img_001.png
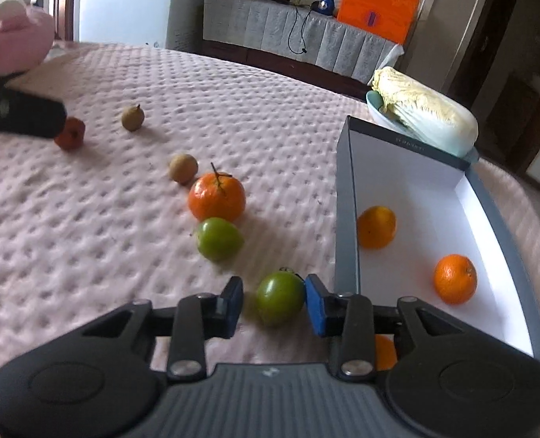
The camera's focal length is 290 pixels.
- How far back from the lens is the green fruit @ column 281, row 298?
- 134 millimetres.
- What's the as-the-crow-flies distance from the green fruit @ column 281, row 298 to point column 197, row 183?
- 105 millimetres.
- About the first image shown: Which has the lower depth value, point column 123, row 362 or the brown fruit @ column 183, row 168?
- Point column 123, row 362.
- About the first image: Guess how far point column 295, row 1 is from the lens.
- 1612 millimetres.
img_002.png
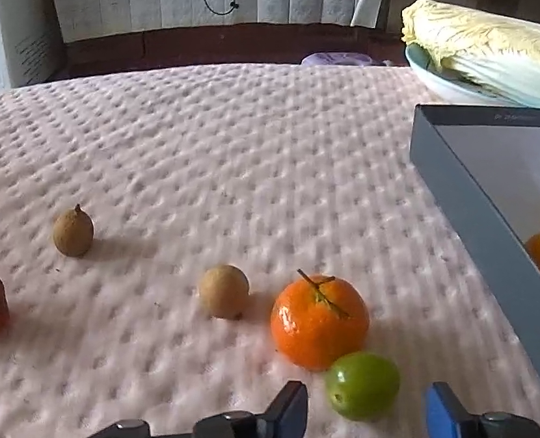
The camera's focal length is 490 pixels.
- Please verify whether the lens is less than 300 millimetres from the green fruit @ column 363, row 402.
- Yep.
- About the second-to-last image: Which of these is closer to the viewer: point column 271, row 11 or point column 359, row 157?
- Point column 359, row 157.
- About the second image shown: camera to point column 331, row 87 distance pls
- 438 millimetres.
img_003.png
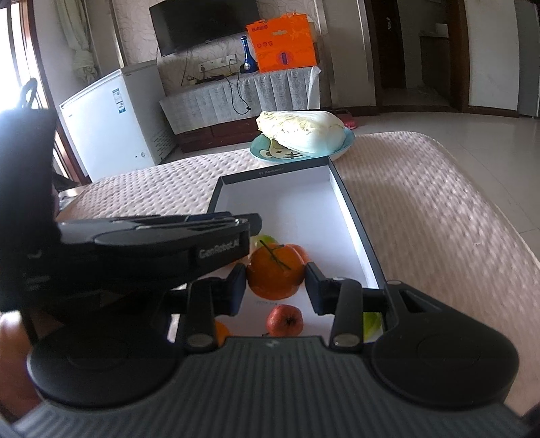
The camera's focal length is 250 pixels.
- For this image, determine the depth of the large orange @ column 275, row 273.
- 127 millimetres.
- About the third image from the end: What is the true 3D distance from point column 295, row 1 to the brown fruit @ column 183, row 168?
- 2037 millimetres.
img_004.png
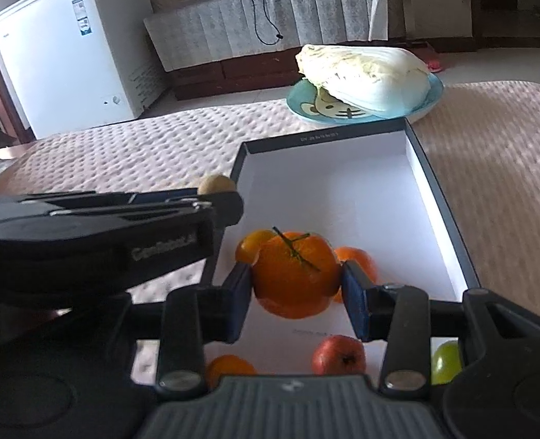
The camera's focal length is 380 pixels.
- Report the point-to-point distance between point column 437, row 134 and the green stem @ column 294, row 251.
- 339 millimetres.
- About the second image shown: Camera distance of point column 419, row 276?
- 241 millimetres.
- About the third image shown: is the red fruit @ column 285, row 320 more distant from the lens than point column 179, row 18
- Nope.
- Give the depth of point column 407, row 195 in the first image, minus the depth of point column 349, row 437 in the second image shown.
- 115 millimetres.
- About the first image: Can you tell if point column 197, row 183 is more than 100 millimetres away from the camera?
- Yep.
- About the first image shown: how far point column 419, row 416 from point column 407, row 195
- 278 millimetres.
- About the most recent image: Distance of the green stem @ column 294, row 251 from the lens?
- 135 millimetres.
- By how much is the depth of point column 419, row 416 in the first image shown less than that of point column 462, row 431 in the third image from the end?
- 56 millimetres.
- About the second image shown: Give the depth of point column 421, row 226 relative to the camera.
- 273 millimetres.
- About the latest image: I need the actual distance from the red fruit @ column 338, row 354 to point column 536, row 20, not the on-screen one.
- 3065 millimetres.
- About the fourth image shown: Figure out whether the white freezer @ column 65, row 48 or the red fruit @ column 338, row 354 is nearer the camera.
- The red fruit.
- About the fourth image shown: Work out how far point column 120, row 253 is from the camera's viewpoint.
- 108 millimetres.
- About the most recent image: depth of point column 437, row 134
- 401 millimetres.
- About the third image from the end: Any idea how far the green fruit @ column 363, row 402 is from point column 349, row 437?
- 17 millimetres.
